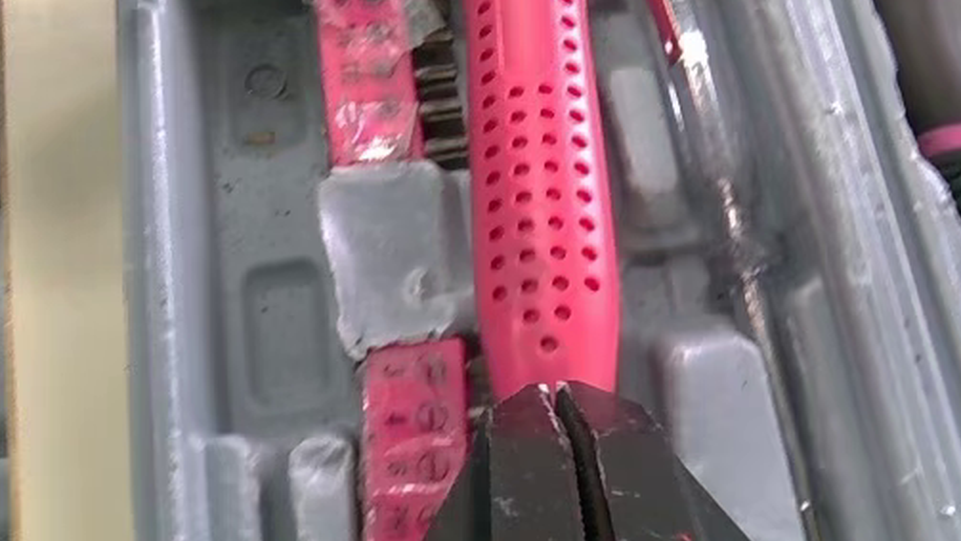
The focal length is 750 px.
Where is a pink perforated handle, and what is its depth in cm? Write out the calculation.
Position in the image: (541, 201)
Endpoints: (472, 143), (600, 133)
Apparent span = √((600 - 472)² + (143 - 133)²) = 128 px
Real span ≈ 2.0 cm
Depth = focal length × real span / apparent span = 750 × 2.0 / 128 = 11.7 cm
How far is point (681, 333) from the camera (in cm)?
12.4
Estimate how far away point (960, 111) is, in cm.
12.6
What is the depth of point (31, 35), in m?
0.159
